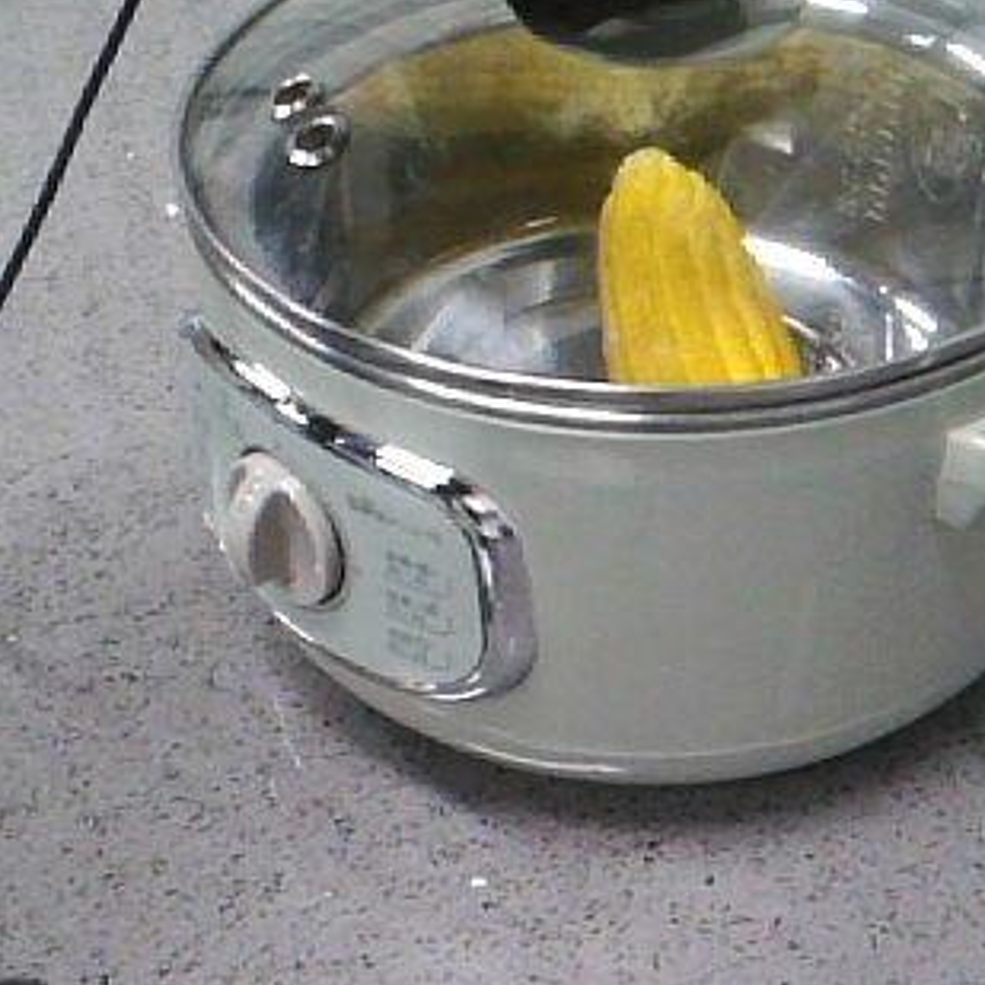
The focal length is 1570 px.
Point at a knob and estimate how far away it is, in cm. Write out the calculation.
Position in the image: (275, 527)
Edge pixels: (226, 484), (332, 590)
Span in the image = sqrt((332 - 226)**2 + (590 - 484)**2) = 150 px
True span ~ 3.7 cm
Distance = focal length * true span / span in the image = 1570 * 3.7 / 150 = 38.7 cm
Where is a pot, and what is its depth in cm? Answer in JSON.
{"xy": [581, 575], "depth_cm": 34.3}
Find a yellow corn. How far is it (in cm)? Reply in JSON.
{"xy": [686, 307], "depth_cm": 41.4}
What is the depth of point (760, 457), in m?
0.322
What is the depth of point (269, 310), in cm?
35.1
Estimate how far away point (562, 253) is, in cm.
50.0
